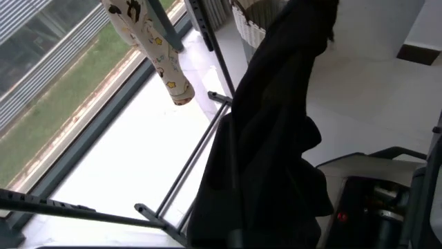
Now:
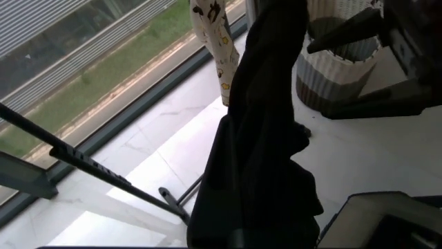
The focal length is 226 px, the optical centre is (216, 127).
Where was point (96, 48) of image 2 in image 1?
[45, 72]
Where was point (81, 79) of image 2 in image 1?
[35, 110]
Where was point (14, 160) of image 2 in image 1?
out of view
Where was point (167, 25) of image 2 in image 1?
[117, 36]
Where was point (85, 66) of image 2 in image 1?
[38, 93]
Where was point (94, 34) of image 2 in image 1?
[39, 59]
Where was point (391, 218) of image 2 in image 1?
[355, 179]
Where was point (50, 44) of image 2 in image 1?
out of view
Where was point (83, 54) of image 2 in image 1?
[31, 81]
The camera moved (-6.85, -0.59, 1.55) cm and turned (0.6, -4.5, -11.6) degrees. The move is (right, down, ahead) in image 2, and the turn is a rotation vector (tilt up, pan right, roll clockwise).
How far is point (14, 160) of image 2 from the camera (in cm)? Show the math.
Same point in image 1: out of view, so can't triangulate
Depth by eye: about 117.2 cm
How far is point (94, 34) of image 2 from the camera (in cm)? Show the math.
Same point in image 1: (39, 59)
Lens distortion: small
Corrected for the turn = (39, 59) rotated by (-0.6, 4.5, 11.6) degrees = (82, 35)
Shift in x = 82 - 94 = -12 px
Pixels from centre = 82 - 216 = -134 px
Depth = (focal length * move right - pixels from centre * move ahead) / shift = (226 * (-6.85) - (-134) * 1.55) / (-12) = (-1548.1 - (-207.7)) / (-12) = -1340.4 / (-12) = 111.7 cm
